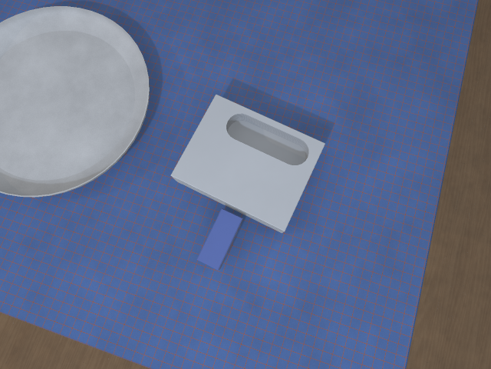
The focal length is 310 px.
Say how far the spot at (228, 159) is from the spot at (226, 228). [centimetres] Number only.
6.5
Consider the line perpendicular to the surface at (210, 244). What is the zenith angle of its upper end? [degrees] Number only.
0
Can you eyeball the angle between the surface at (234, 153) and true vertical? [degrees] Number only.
90
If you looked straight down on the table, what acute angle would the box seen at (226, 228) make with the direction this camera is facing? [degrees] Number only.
29
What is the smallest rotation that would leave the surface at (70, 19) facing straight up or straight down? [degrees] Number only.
28
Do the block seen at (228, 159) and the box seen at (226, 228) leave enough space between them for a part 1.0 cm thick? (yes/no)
No
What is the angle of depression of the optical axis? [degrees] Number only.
78
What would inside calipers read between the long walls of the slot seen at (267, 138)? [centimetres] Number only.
2.8
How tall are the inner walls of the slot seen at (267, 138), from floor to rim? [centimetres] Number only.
1.7
